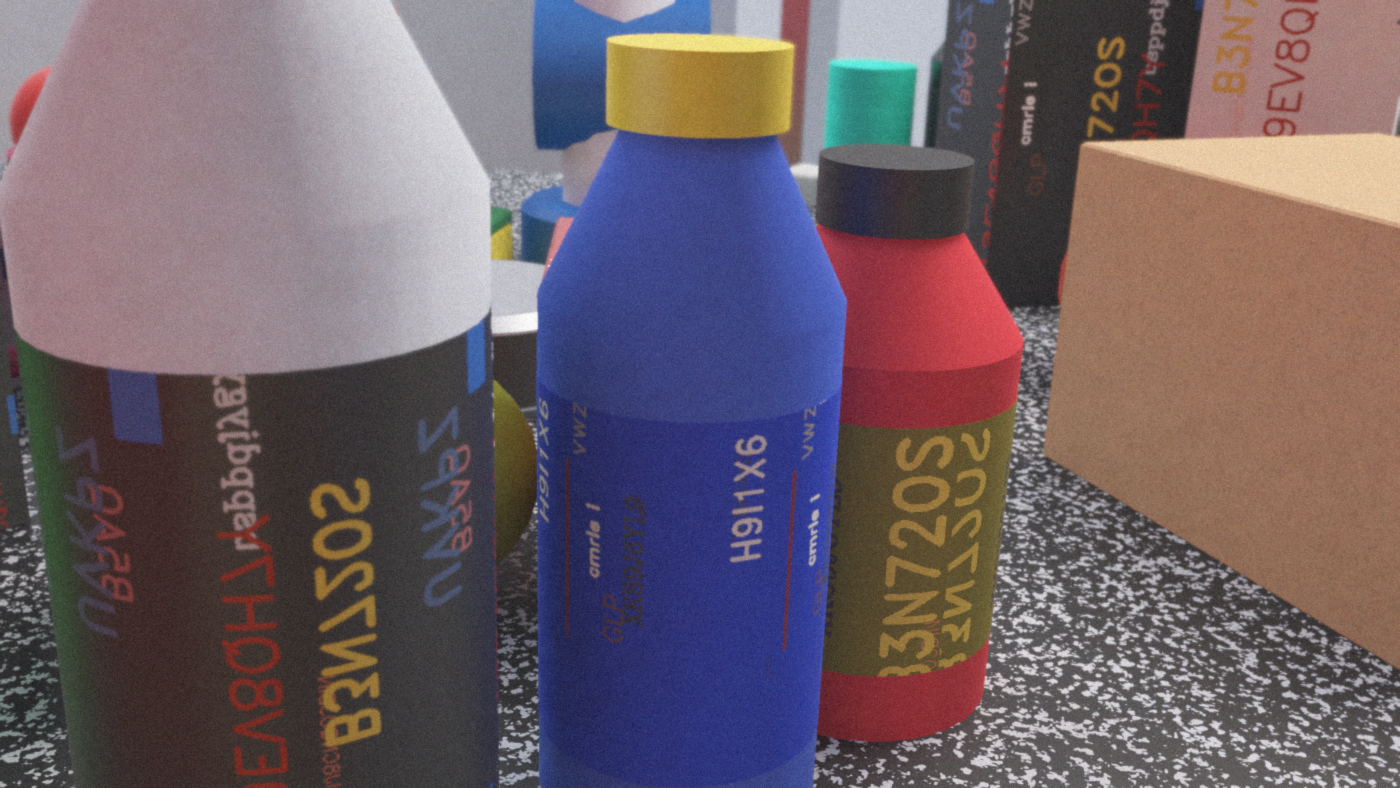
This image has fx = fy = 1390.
Query: What depth does the camera see the bottle located at (687, 436) at? I need it in mm. A rough figure will do.
Result: Measured from the camera, the bottle located at (687, 436) is 217 millimeters away.
Query: Given the surface at (500, 421) and the surface at (895, 208), return the one farther from the camera.
Result: Of the surface at (500, 421) and the surface at (895, 208), the more remote from the camera is the surface at (500, 421).
Query: Would you say the surface at (755, 147) is behind the surface at (716, 9), depth-wise, from the camera's view?
Result: Nope
Query: Depth of the surface at (1163, 12) from the viewer? I need it in mm. A rough figure will do.
Result: The surface at (1163, 12) sits 576 millimeters from the camera.
Query: For this image, determine the depth of the surface at (77, 254). I need it in mm. A rough figure will do.
Result: The estimated depth of the surface at (77, 254) from the camera is 161 millimeters.
Query: How far does the surface at (954, 724) lie from the point of view of this shot? I need it in mm. A rough figure will do.
Result: From the look of it, the surface at (954, 724) is 287 millimeters from the camera.
